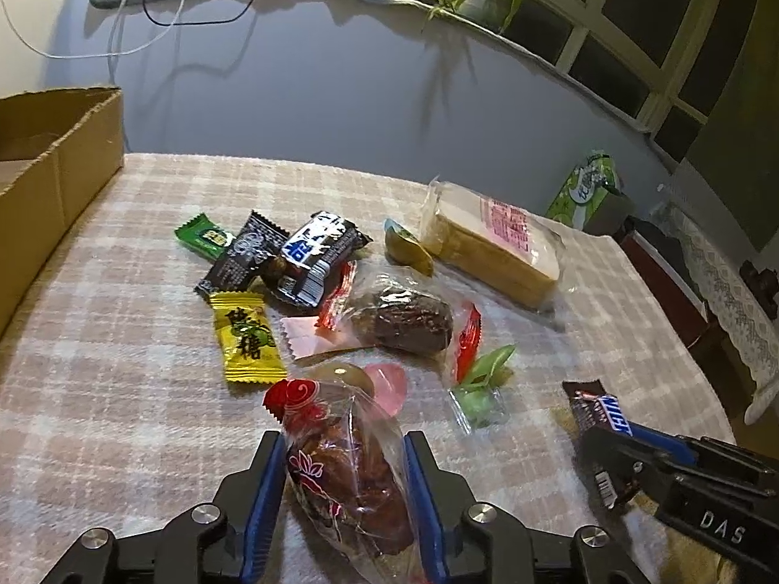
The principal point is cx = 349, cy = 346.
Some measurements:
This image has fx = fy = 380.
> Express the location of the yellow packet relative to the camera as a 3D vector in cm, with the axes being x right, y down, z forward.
-4.1, 0.4, 16.0
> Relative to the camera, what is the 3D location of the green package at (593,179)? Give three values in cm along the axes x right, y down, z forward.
58.2, -38.3, 69.2
